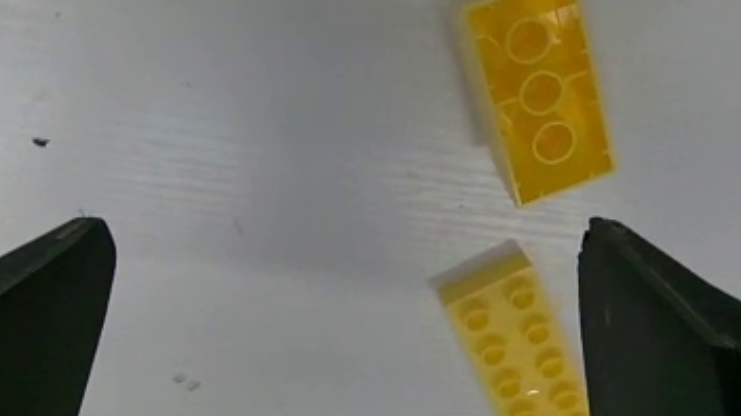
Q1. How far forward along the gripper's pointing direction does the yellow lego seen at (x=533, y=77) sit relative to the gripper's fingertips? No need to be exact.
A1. 78 millimetres

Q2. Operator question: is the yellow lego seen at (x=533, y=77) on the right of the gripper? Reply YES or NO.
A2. YES

